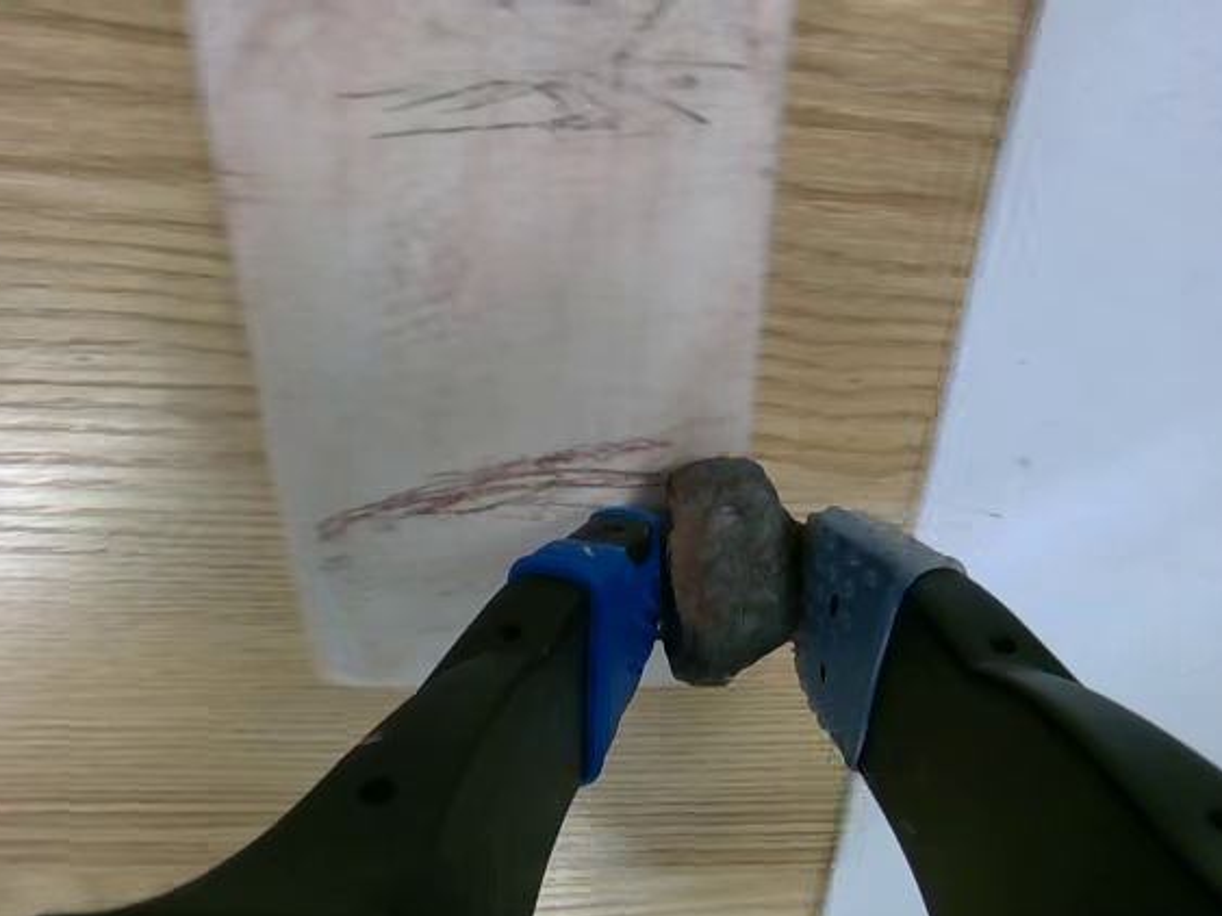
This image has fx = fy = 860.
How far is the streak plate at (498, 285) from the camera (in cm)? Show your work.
Actual size ≈ 6.0 cm
Opposite edges: (250, 344), (756, 344)
Size in pixels = 756 - 250 = 506 px
Depth = focal length · actual size / size in pixels = 860 · 6.0 / 506 = 10.2 cm
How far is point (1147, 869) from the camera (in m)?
0.073
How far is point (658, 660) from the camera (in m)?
0.142
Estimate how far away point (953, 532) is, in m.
0.134
